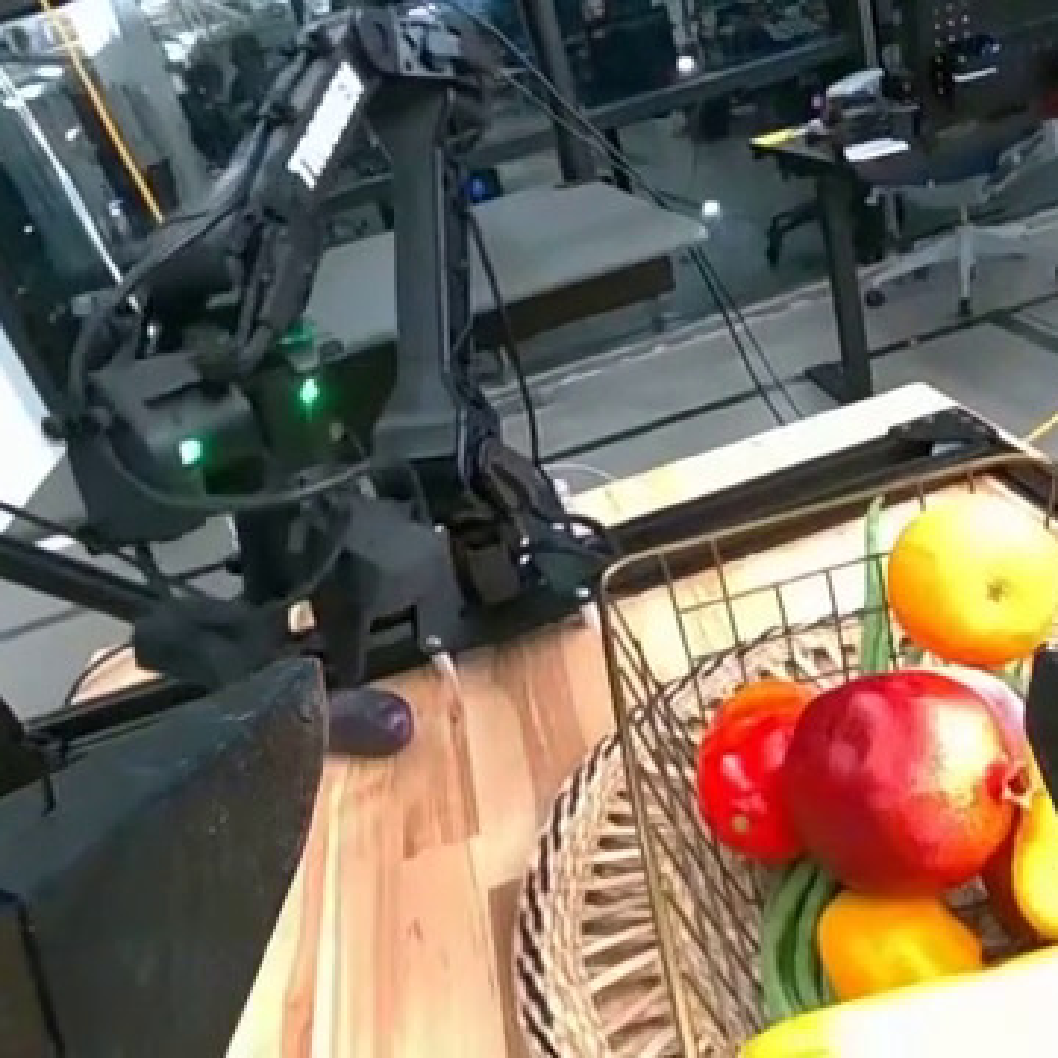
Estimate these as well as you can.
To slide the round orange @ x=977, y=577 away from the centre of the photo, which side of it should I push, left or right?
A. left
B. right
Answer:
A.
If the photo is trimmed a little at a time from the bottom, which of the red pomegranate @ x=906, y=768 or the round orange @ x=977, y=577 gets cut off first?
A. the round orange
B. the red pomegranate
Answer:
B.
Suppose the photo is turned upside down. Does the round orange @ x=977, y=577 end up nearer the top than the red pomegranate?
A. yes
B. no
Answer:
B.
